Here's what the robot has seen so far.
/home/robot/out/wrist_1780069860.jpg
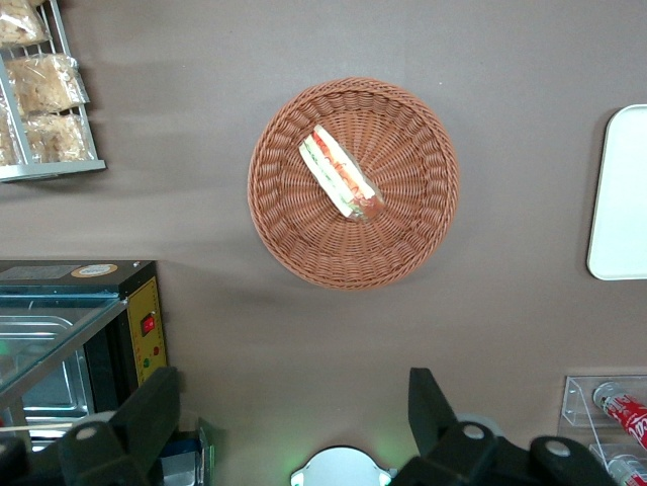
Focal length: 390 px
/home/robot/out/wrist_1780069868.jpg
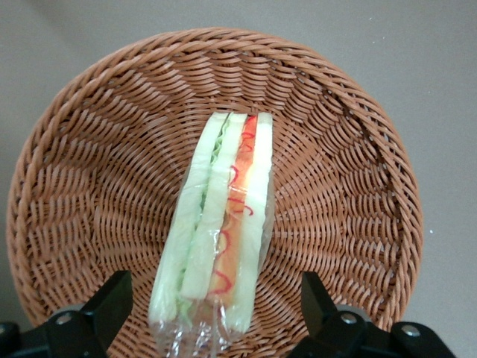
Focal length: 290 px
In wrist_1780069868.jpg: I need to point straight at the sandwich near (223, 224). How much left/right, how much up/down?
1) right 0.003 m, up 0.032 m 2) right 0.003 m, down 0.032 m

1

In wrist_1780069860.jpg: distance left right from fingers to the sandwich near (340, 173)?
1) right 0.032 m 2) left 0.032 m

1

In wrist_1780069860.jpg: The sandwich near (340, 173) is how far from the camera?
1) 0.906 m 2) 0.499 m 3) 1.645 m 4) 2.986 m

2

